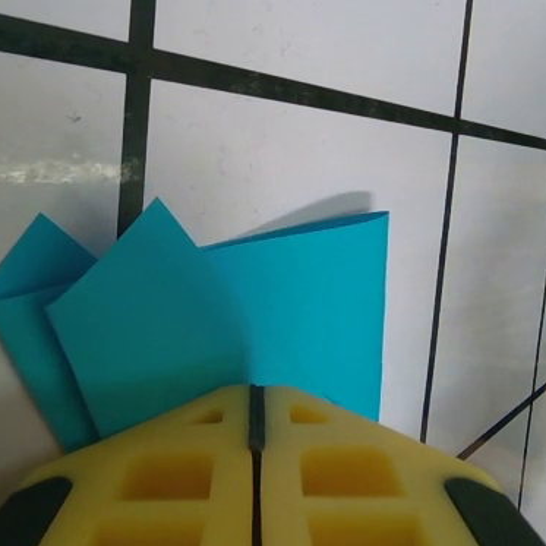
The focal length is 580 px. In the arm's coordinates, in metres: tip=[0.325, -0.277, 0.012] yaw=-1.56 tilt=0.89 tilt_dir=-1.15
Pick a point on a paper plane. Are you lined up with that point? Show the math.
Paper plane: at (223, 316)
Spot straight below the gripper: (234, 403)
Error right in the image ~ -0.008 m
Error up in the image ~ 0.019 m
Image right, in the arm's axes = (cos(yaw), sin(yaw)) = (cos(-1.56), sin(-1.56)) = (0.011, -1.000)
Image up, in the arm's axes = (-sin(yaw), cos(yaw)) = (1.000, 0.011)
Move = error right * image right + error up * image up = -0.008 * (0.011, -1.000) + 0.019 * (1.000, 0.011) = (0.019, 0.008) m
Goal = tip + move = (0.325, -0.277) + (0.019, 0.008) = (0.344, -0.269) m
Length of the move = sqrt(0.019**2 + 0.008**2) = 0.021 m
Lined up (within 0.02 m)? 0.021 >= 0.02, so no
